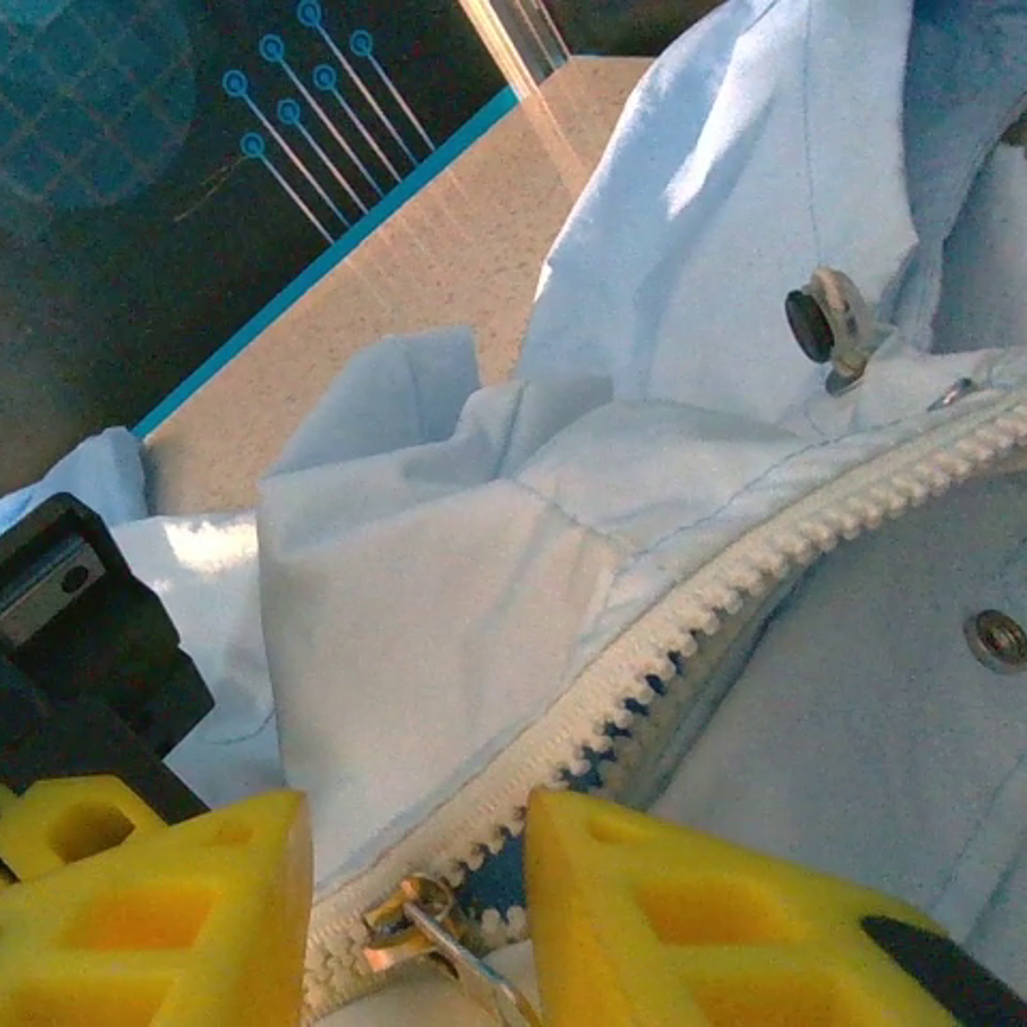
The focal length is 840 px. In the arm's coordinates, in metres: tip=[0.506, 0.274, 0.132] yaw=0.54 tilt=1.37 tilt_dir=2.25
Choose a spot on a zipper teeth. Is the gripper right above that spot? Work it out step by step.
Zipper teeth: pixel (332, 936)
Where the gripper would land: below the image
Offset right in the image ≈ -0.026 m
Offset up in the image ≈ 0.002 m
Image right, in the arm's axes = (cos(yaw), sin(yaw)) = (cos(0.54), sin(0.54)) = (0.858, 0.514)
Image up, in the arm's axes = (-sin(yaw), cos(yaw)) = (-0.514, 0.858)
Move = offset right × image right + offset up × image up = -0.026 × (0.858, 0.514) + 0.002 × (-0.514, 0.858) = (-0.023, -0.012) m
Goal = tip + move = (0.506, 0.274) + (-0.023, -0.012) = (0.483, 0.262) m
Distance to move = √((-0.023)² + (-0.012)²) = 0.026 m
Lined up (within 0.02 m)? 0.026 ≥ 0.02, so no
